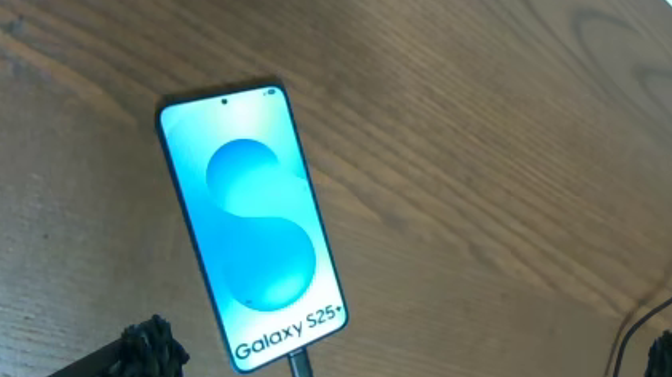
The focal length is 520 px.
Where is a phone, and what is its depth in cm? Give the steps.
Location: (229, 136)
Edges: (217, 93), (289, 351)
Size in pixels = √((289 - 217)² + (351 - 93)²) = 268 px
Real size ≈ 15.7 cm
Depth = focal length · real size / size in pixels = 520 · 15.7 / 268 = 30.5 cm
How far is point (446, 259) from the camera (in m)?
0.387
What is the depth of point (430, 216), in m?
0.381
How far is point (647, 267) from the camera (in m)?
0.529
